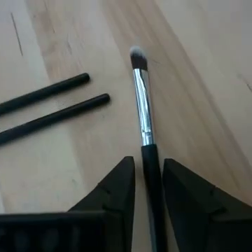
distance from camera to the slim dark makeup brush at (x=142, y=98) (mm): 117
the spot at pixel (x=95, y=109) distance from lens (mm): 123
sensor-to-spot at pixel (x=142, y=29) distance (mm): 129
the spot at pixel (x=206, y=35) → the slim dark makeup brush at (x=142, y=98) length (mm): 49
